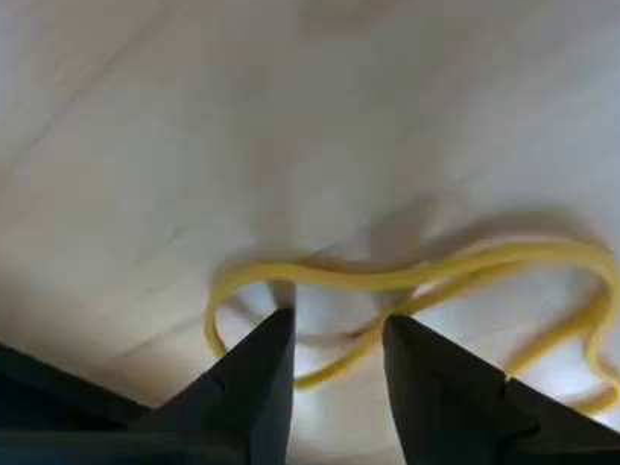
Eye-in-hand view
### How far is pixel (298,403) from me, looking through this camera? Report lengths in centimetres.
13.2 cm

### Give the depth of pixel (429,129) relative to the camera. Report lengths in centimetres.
6.9 cm

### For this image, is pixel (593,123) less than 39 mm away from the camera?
Nope

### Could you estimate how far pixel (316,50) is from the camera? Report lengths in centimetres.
6.2 cm

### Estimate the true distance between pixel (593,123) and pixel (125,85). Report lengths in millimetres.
63 mm

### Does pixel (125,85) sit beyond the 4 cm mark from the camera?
Yep

